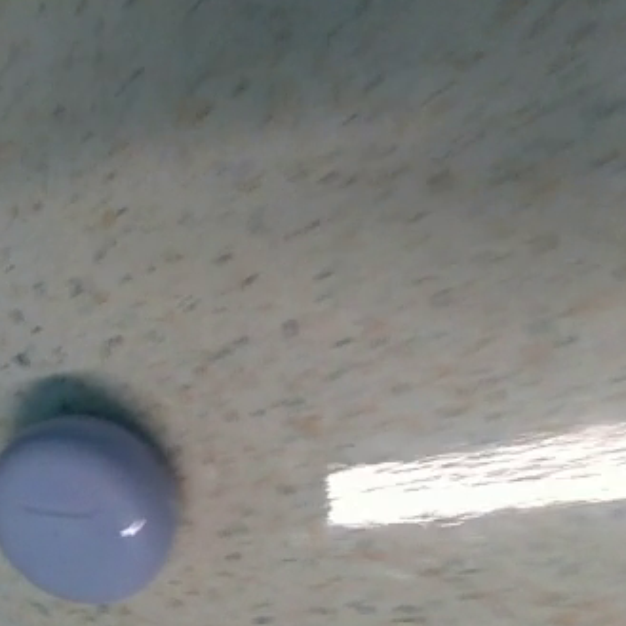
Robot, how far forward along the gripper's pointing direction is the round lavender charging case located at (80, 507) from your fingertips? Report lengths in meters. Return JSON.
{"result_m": 0.070}
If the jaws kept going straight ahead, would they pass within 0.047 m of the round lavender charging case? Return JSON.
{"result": false}
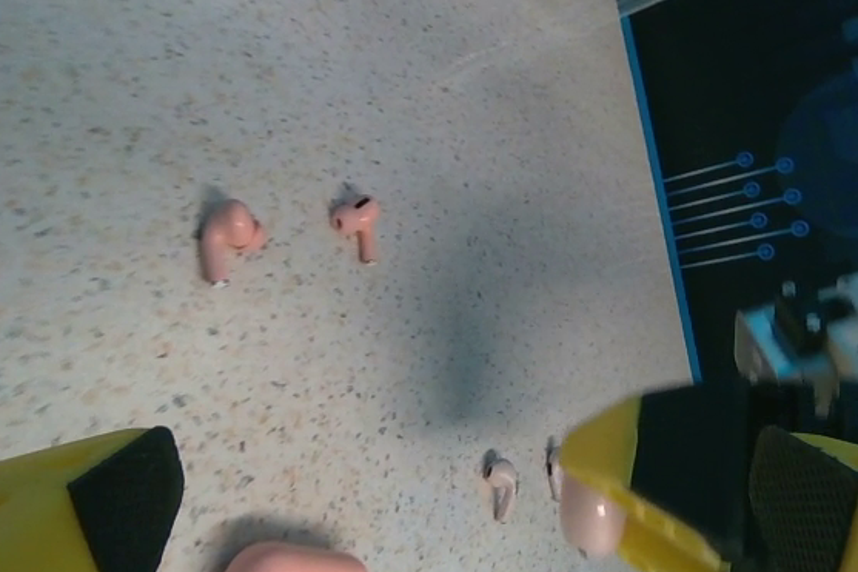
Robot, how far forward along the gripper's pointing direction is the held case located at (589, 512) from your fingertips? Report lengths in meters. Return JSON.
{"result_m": 0.084}
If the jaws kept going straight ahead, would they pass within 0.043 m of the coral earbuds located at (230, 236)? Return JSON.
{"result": false}
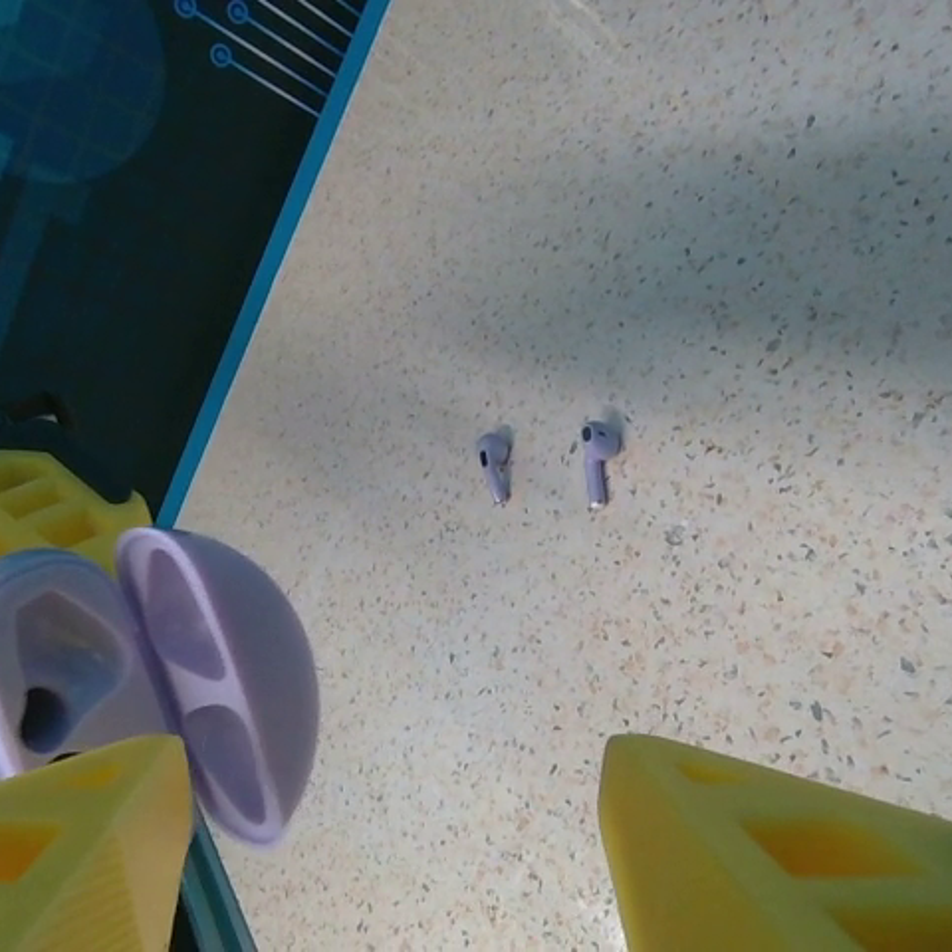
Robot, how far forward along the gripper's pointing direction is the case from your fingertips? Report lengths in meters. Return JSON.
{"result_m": 0.011}
